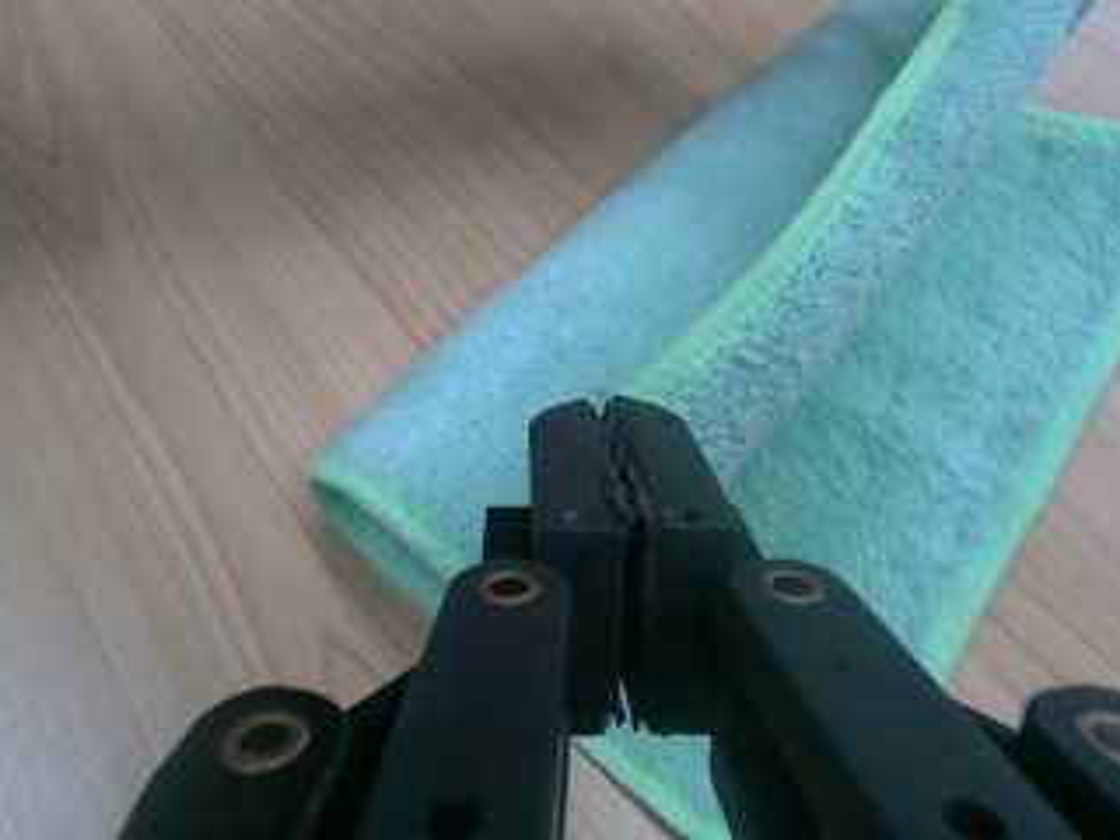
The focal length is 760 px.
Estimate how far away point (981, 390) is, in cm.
19.8
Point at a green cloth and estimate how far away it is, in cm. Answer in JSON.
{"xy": [862, 281], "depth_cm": 16.8}
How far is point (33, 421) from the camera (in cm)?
18.8
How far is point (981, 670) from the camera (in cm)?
16.2
